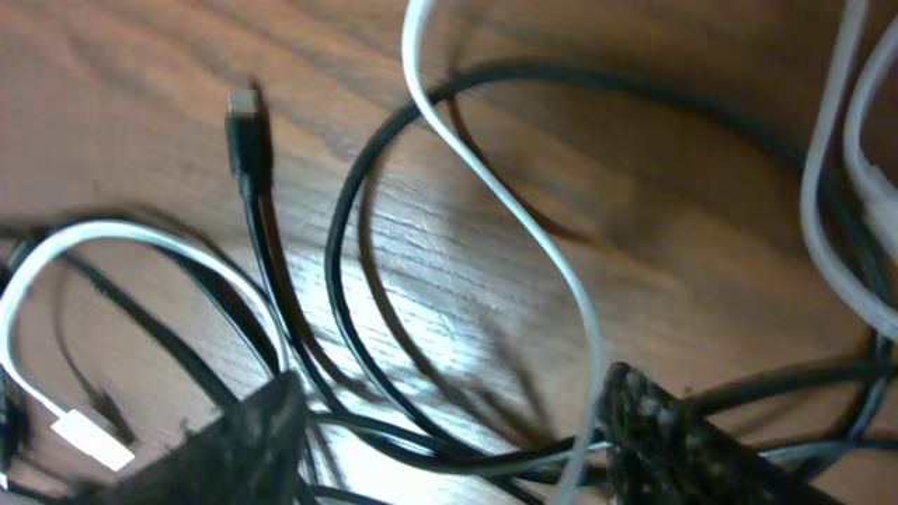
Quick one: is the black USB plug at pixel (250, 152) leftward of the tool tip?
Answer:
Yes.
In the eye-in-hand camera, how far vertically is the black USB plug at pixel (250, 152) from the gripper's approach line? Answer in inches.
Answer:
Up: 1.6 inches.
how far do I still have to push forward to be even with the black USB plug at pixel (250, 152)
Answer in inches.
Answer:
2.9 inches.
